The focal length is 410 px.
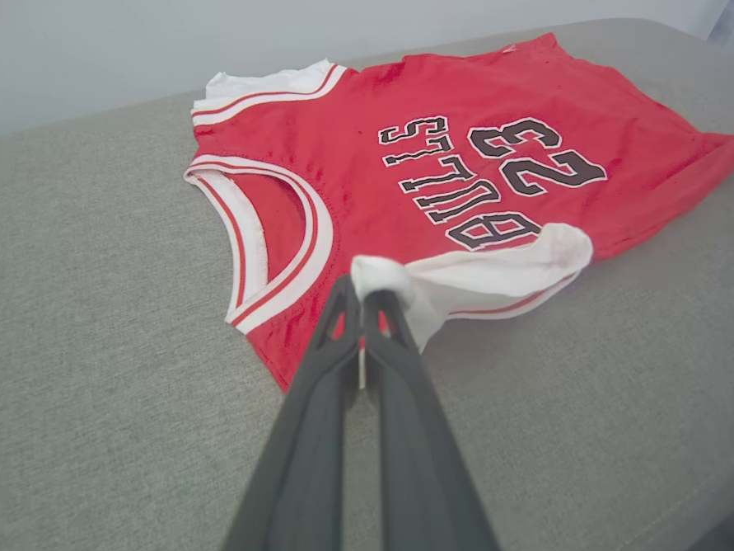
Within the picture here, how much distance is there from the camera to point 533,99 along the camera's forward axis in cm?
37.7

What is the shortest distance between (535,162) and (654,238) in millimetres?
106

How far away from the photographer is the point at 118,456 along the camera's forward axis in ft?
0.668

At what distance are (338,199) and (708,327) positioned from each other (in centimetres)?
26.4

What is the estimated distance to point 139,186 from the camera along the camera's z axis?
0.318 metres

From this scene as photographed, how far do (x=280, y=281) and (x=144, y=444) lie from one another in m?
0.110

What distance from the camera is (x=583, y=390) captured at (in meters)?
0.231

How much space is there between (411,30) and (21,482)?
0.709 m

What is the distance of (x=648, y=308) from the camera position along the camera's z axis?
26.0 centimetres

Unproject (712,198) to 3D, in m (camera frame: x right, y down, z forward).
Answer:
(0.284, -0.063, 0.316)

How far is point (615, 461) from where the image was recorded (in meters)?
0.213

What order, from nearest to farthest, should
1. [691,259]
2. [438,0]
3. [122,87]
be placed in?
[691,259] < [122,87] < [438,0]

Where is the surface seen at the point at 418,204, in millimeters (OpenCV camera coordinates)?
(39, -52, 295)

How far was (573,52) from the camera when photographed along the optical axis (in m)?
0.477

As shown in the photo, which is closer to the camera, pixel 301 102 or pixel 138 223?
pixel 138 223

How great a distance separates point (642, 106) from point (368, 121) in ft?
0.903

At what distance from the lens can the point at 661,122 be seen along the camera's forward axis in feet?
1.205

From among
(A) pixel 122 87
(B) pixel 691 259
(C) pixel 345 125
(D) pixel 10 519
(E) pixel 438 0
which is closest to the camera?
(D) pixel 10 519

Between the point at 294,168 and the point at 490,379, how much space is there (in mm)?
208

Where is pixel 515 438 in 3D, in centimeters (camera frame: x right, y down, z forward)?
(7.9, 8.6, 21.6)

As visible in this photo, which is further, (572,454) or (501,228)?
(501,228)

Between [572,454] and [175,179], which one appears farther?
[175,179]

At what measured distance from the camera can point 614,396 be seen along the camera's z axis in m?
0.230
